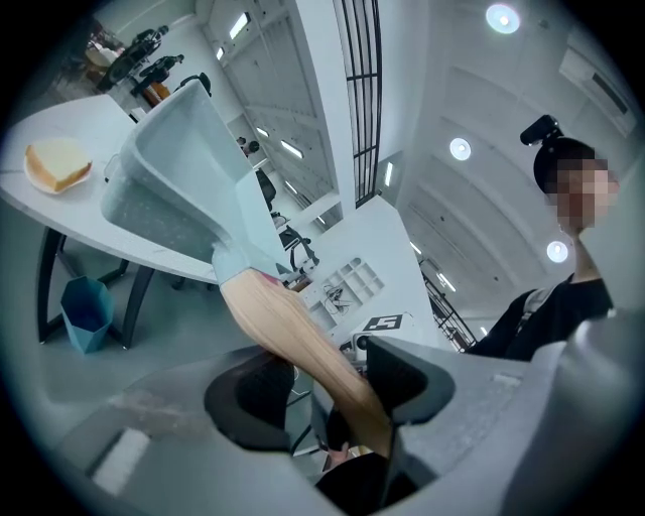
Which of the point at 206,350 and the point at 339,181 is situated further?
the point at 339,181

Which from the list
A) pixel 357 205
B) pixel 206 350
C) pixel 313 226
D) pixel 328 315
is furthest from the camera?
pixel 313 226

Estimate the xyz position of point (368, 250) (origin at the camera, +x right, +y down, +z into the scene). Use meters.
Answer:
(1.055, -0.224, 3.575)

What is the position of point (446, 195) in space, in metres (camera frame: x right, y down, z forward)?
(3.929, -2.084, 3.893)

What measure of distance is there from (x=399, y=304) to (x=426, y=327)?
813 mm

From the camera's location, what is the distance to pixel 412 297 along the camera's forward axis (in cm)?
303.5

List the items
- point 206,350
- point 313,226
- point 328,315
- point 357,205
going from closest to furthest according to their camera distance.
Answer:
point 206,350
point 328,315
point 357,205
point 313,226

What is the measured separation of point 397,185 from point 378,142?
249.7 centimetres

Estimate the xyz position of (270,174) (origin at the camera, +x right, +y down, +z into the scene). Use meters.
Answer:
(-2.770, -4.374, 6.989)

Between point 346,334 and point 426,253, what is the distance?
19.098 feet

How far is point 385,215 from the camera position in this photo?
3.858m

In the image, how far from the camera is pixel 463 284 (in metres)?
5.235

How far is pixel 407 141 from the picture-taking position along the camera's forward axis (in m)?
3.085

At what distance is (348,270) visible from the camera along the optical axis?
3.434 metres

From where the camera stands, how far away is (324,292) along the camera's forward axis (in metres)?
3.033

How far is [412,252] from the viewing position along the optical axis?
337.8 centimetres

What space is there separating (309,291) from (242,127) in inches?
268.89

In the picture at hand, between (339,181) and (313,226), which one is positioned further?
(313,226)

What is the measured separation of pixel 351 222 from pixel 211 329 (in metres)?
3.711

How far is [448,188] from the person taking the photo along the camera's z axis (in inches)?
145.88

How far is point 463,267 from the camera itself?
15.904ft

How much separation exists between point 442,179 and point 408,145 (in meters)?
1.642

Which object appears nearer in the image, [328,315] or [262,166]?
[328,315]
